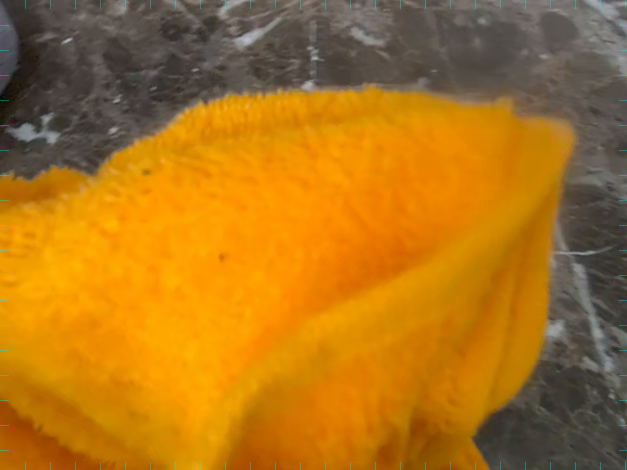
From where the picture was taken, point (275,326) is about 70 mm away.
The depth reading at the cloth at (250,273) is 71 mm.
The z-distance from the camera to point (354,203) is 75 mm.
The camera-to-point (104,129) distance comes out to 212 mm.
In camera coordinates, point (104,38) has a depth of 216 mm.
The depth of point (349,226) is 74 mm.
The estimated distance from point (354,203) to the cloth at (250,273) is 18 mm.
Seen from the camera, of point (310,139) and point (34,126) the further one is point (34,126).
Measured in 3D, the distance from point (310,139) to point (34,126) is 187 mm.
